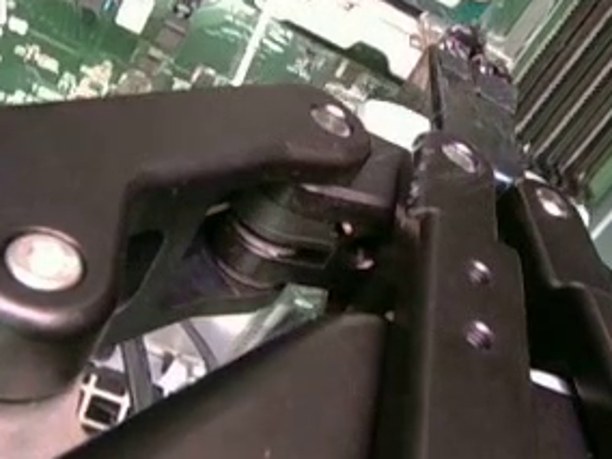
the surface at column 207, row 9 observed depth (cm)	22.9
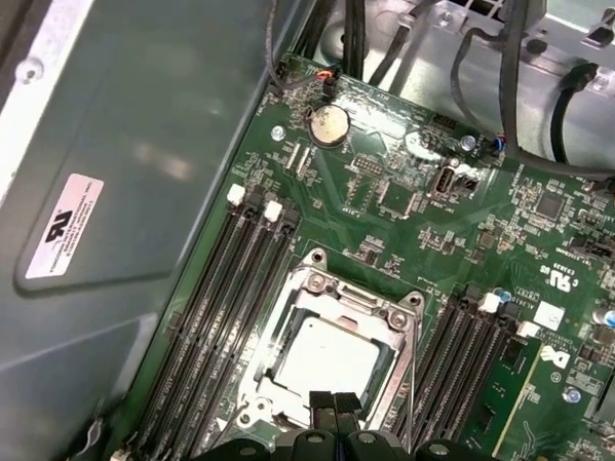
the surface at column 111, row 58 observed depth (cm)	9.9
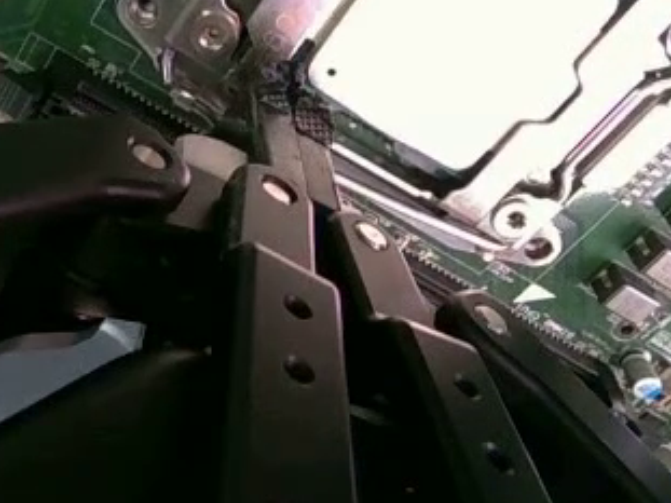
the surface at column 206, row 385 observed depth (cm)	8.5
